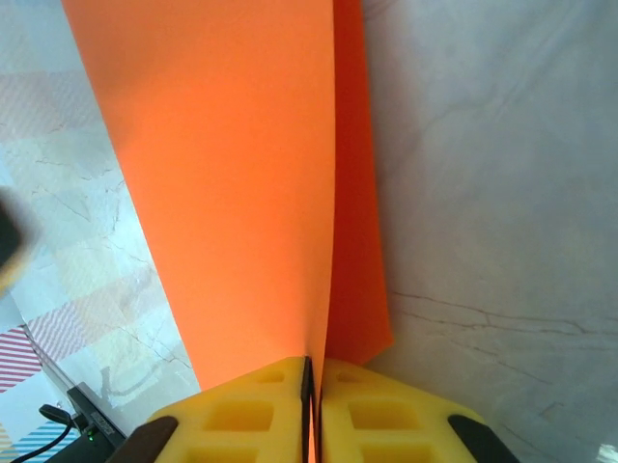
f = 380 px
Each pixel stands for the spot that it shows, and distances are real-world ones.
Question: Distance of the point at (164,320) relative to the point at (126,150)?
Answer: 7.6 cm

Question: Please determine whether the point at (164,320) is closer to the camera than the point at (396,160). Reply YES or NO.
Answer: NO

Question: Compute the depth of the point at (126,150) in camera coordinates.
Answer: 12.6 cm

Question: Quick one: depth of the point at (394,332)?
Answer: 7.9 cm

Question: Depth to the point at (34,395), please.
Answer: 59.0 cm

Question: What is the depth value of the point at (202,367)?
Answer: 15.2 cm

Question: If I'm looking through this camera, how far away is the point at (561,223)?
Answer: 5.1 cm

